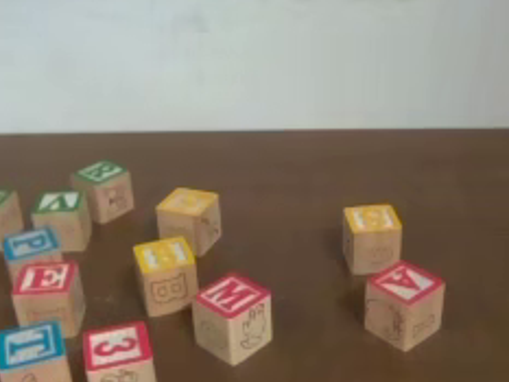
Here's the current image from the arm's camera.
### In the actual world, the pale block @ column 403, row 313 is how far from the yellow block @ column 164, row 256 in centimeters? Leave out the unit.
13.5

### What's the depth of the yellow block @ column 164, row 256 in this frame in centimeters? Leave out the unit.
39.9

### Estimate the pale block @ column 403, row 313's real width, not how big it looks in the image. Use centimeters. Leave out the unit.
4.1

